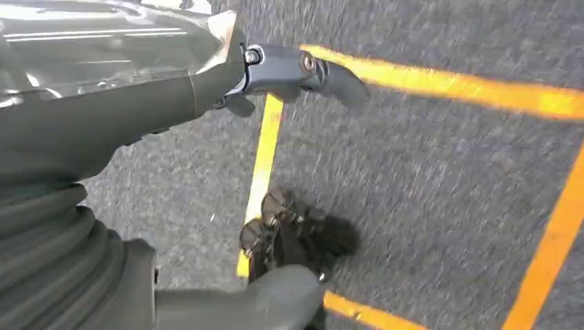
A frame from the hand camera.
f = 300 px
How much distance lies between point 463,310 and point 569,173, point to point, in mm? Answer in JSON.
Answer:
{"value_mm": 307}
distance from camera to point 363,313, in mm? Answer in JSON.
Answer:
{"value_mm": 631}
distance from camera to point 569,173, in mm? Answer in JSON.
Answer:
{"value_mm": 459}
What depth does the camera see point 463,310 at, in mm? Answer in JSON.
Answer:
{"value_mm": 564}
How much distance lies between point 314,41 and point 363,313, point to point, in mm? Answer in JSON.
Answer:
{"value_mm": 560}
Give the depth of point 539,306 relative to the camera. Report lengths in mm. Answer in JSON.
Answer:
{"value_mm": 521}
How far is point 551,236 from point 539,306, in mm? Answer in JSON.
Answer:
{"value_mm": 136}
